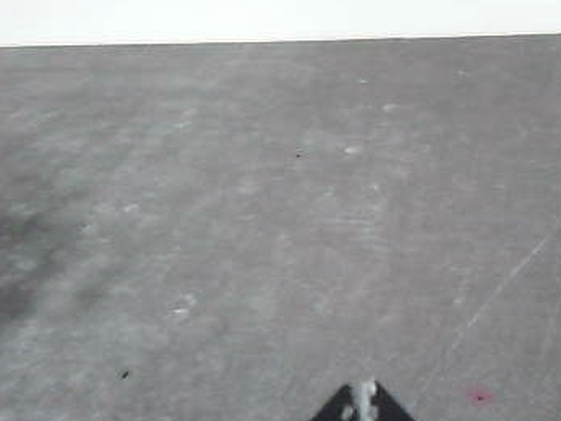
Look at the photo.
<question>The spot at <412, 407> nearer to the lens than the spot at <292, 15>?</question>
<answer>yes</answer>
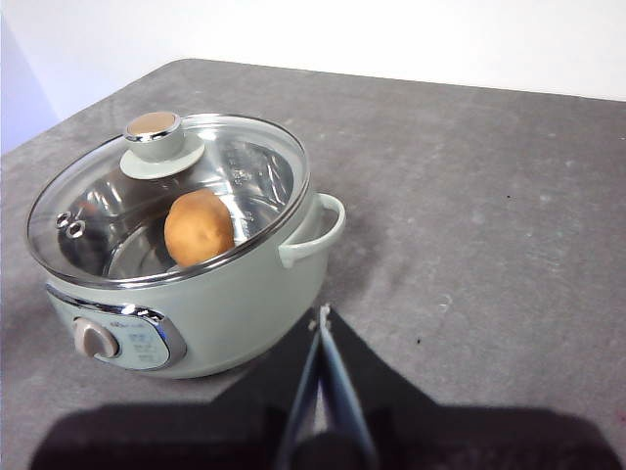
<question>The lid near <167, 196> nearer to the lens than the pot near <210, 305>?</question>
<answer>no</answer>
